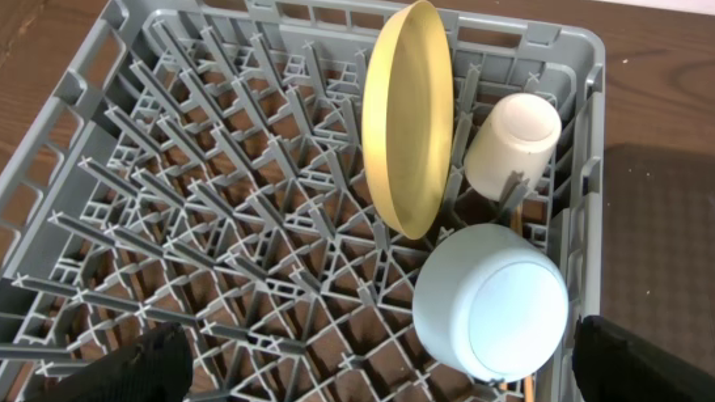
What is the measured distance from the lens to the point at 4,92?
0.539 meters

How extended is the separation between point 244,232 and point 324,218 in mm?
111

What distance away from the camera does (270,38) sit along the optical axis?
49.1 cm

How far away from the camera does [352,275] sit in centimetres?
40.3

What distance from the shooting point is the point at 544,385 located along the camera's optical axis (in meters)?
0.330

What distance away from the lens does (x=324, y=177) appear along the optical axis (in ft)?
1.445

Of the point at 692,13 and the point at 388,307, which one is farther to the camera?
the point at 692,13

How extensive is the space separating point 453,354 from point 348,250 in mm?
154

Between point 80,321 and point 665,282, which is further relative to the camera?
point 80,321

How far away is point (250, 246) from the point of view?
0.422 meters

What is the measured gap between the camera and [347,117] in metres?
0.423

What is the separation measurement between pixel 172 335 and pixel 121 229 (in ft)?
1.084

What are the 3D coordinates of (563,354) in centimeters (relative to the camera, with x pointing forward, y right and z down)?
(31.5, 15.6, 11.6)

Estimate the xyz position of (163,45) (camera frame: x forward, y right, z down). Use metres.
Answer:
(0.505, -0.229, -0.184)

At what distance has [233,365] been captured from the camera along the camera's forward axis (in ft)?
1.258

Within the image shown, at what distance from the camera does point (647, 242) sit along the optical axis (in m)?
0.394

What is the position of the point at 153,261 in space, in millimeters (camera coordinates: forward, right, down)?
(431, -202, 59)

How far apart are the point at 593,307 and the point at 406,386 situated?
0.167 m

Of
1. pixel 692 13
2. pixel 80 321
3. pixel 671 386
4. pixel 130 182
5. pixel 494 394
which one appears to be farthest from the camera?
pixel 692 13

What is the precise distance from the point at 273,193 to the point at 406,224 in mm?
172

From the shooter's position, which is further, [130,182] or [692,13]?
[692,13]

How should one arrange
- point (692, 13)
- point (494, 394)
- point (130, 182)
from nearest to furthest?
point (494, 394)
point (130, 182)
point (692, 13)

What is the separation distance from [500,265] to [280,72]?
35.1 centimetres
